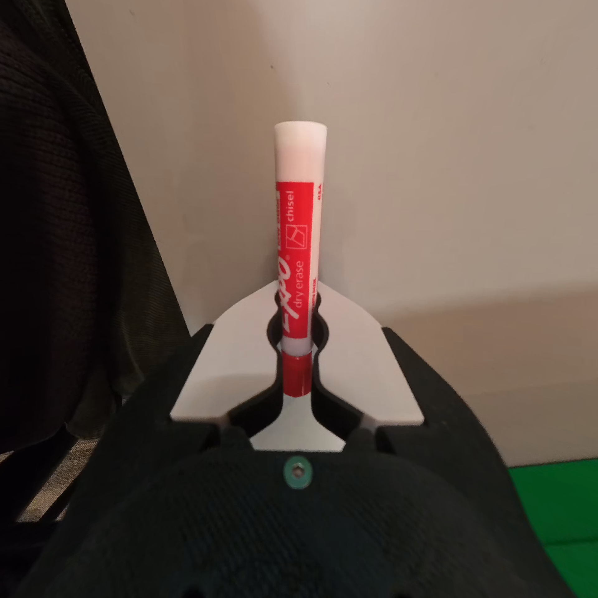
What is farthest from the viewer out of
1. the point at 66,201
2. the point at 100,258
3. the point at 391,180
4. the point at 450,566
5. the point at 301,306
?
the point at 100,258

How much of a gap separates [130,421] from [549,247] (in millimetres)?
217

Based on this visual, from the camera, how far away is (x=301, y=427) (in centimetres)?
18.6

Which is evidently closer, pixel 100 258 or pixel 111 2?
pixel 111 2

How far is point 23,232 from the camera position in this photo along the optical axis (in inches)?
5.91

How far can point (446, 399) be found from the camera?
70 mm

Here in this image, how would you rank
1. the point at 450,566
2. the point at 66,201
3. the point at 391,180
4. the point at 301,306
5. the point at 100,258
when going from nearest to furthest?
the point at 450,566
the point at 301,306
the point at 391,180
the point at 66,201
the point at 100,258

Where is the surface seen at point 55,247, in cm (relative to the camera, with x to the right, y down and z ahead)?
(-15.9, -3.4, 16.4)

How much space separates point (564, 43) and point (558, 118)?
0.103ft

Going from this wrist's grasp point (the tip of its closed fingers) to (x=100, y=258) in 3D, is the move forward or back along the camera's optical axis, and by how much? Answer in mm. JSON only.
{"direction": "forward", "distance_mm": 44}

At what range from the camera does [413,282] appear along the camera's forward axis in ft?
0.51

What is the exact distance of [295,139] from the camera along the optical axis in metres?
0.08

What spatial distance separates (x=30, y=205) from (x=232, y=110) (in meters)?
0.13

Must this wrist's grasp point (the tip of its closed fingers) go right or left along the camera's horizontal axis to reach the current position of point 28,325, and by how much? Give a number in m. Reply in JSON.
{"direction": "left", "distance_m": 0.182}

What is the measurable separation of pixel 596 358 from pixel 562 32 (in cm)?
18.9

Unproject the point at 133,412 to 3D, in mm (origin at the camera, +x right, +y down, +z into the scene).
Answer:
(-43, 29, 65)

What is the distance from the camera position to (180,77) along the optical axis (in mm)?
124

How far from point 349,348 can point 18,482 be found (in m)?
0.35

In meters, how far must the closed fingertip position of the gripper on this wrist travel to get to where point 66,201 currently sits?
0.16

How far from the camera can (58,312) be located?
176 millimetres

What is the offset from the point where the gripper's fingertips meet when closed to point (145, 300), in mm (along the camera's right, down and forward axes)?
(-128, 8, 64)

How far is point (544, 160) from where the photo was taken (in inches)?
5.29

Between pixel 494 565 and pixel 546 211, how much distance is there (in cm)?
17.5

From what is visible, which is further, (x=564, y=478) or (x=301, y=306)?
(x=564, y=478)

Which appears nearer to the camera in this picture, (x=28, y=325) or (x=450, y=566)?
(x=450, y=566)

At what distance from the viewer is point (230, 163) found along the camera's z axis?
0.445 ft

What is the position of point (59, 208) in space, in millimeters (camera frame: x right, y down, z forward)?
(-152, -57, 158)
